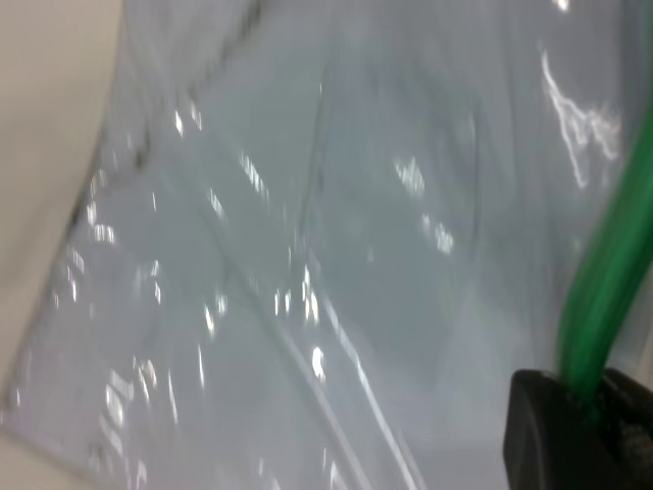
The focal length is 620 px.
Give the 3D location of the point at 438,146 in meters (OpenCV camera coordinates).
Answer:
(0.043, -0.038, 0.229)

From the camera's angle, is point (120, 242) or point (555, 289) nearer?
point (555, 289)

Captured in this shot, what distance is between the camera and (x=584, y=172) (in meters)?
0.22

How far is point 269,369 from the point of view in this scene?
24.0cm

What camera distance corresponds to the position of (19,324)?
270 millimetres

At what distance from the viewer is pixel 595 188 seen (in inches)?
8.50

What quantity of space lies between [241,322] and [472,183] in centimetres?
10.3

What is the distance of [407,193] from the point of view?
231 millimetres

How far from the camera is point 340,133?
23.9cm

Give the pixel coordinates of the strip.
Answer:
(607,277)

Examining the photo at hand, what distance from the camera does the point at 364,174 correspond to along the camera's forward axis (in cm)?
23.5

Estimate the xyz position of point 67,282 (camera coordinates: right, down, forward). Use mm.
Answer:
(-107, 14, 265)

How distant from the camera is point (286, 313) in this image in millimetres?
240

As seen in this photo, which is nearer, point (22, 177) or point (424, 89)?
point (424, 89)

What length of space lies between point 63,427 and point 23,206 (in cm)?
9.6

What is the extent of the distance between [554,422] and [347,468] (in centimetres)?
14.0

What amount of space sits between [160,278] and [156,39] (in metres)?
0.10
